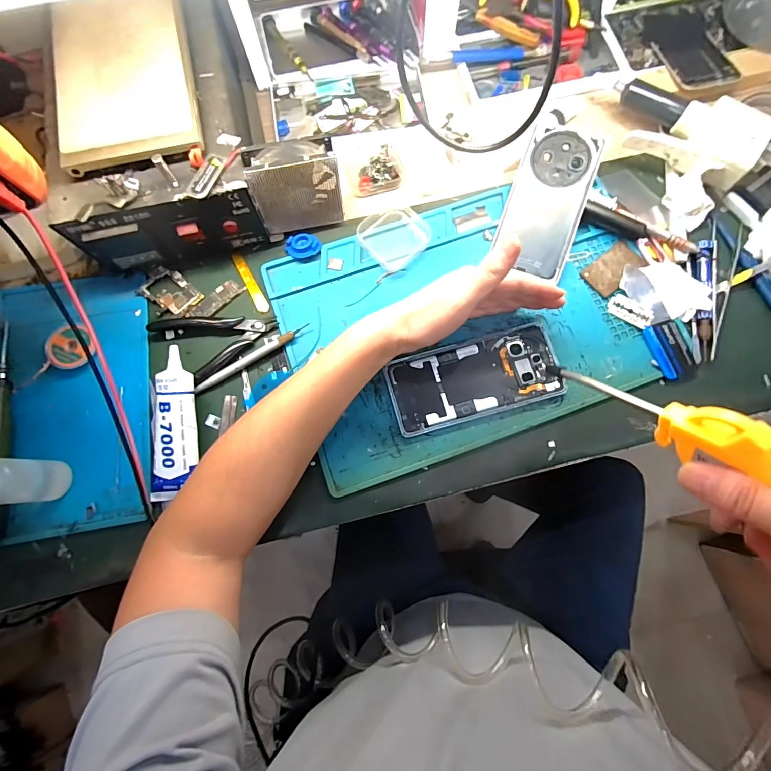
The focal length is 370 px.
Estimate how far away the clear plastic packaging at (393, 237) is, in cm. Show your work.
Opposite edges: (366, 217), (411, 262)
Real span parallel to the image plane ≈ 6.7 cm
Apparent span = √((411 - 366)² + (262 - 217)²) = 64 px
Depth = focal length × real span / apparent span = 370 × 6.7 / 64 = 38.7 cm
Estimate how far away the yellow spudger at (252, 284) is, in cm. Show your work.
Opposite edges: (235, 253), (266, 313)
Real span parallel to the image plane ≈ 7.0 cm
Apparent span = √((266 - 235)² + (313 - 253)²) = 68 px
Depth = focal length × real span / apparent span = 370 × 7.0 / 68 = 38.1 cm
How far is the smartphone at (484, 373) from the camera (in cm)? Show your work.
Opposite edges: (392, 402), (553, 356)
Real span parallel to the image plane ≈ 16.0 cm
Apparent span = √((553 - 392)² + (402 - 356)²) = 167 px
Depth = focal length × real span / apparent span = 370 × 16.0 / 167 = 35.4 cm
